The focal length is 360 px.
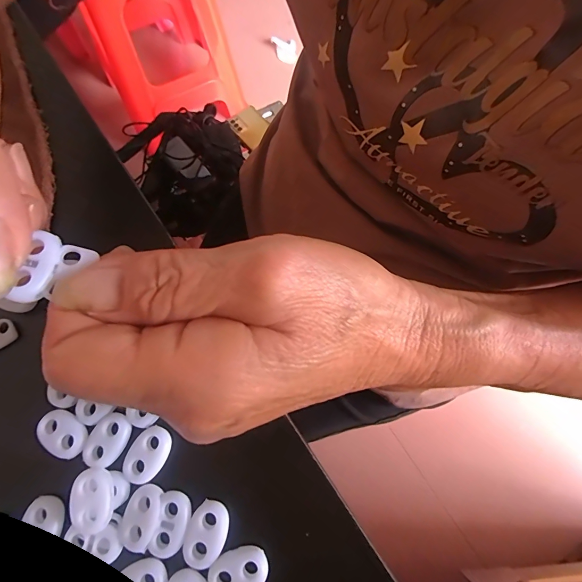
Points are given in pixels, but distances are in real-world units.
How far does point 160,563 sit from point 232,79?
1.191m

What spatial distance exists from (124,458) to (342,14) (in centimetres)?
22.6

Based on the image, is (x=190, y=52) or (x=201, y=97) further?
(x=190, y=52)

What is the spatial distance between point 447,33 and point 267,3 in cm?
134.2

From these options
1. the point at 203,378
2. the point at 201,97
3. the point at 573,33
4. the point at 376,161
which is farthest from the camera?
the point at 201,97

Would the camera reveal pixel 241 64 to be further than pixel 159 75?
No

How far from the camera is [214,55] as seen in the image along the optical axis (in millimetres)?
979

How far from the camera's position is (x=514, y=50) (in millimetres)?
134

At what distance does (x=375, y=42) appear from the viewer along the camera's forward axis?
0.521ft

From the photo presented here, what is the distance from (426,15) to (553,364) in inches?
5.77

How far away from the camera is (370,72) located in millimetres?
168

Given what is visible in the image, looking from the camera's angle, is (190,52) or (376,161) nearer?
(376,161)

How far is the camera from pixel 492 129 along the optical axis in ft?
0.467

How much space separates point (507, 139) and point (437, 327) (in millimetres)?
81

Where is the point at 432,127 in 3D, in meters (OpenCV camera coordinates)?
(0.063, -0.073, 0.160)

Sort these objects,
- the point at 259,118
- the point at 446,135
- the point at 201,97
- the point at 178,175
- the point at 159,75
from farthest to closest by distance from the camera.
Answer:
the point at 159,75 → the point at 201,97 → the point at 259,118 → the point at 178,175 → the point at 446,135

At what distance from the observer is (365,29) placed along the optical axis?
16.0 cm

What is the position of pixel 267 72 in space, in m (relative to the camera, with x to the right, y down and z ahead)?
(-0.083, -0.783, 1.274)

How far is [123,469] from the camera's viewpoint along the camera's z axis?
145mm

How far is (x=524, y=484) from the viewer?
1.029 metres

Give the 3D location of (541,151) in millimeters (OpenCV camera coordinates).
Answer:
(93, -52, 132)

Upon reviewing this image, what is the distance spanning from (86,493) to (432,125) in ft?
0.686

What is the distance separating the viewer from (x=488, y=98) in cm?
14.3
